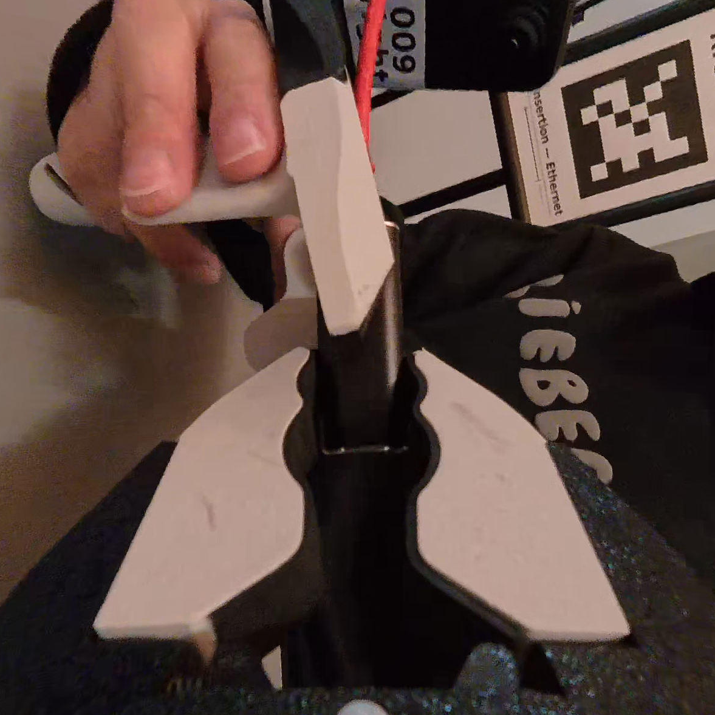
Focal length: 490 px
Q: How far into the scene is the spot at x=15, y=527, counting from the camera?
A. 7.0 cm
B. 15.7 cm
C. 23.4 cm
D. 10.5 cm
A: B
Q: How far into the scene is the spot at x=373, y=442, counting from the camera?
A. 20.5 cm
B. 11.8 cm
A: B
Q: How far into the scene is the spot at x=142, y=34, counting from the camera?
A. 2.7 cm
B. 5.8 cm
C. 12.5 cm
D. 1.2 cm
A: C
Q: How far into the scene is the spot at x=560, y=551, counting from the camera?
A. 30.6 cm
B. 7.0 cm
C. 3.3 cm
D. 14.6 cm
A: B
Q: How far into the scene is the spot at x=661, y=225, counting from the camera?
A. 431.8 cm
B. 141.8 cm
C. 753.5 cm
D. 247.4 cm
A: D
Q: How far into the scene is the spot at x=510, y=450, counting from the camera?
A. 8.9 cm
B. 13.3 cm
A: A
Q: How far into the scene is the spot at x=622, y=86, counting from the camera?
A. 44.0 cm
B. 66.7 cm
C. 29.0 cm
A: B
